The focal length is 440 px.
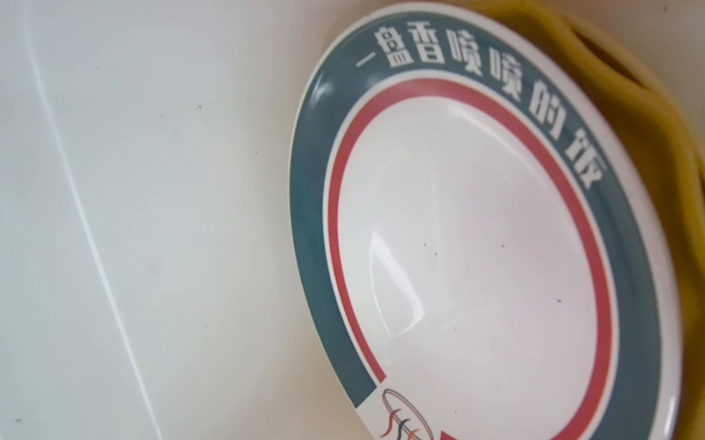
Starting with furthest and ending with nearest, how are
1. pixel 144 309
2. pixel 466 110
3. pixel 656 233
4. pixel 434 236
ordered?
1. pixel 144 309
2. pixel 434 236
3. pixel 466 110
4. pixel 656 233

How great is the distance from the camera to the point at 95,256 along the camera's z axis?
8.10 inches

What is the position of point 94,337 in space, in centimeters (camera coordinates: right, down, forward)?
(-10.3, 4.8, 21.0)

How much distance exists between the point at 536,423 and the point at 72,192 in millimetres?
190

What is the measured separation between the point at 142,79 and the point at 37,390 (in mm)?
122

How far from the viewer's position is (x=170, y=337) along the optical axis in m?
0.223

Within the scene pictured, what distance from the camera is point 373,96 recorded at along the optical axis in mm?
165

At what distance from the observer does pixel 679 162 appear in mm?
94

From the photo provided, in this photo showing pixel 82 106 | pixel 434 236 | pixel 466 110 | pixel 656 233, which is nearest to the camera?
pixel 656 233

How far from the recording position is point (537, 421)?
0.446 ft

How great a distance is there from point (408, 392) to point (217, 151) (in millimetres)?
130

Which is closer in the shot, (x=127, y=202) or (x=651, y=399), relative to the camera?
(x=651, y=399)

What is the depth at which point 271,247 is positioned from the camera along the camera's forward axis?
0.237 meters

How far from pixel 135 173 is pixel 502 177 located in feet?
0.487

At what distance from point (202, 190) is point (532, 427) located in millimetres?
167

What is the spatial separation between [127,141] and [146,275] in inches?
2.07

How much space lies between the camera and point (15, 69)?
6.98 inches

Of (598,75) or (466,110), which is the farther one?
(466,110)

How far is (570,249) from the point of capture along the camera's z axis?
0.369 ft

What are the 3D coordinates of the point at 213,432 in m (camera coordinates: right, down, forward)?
(-0.066, 0.100, 0.231)

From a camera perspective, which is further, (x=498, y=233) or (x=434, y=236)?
(x=434, y=236)

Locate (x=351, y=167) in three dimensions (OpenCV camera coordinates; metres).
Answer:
(0.002, -0.019, 0.189)

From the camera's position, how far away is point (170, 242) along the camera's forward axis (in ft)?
0.711
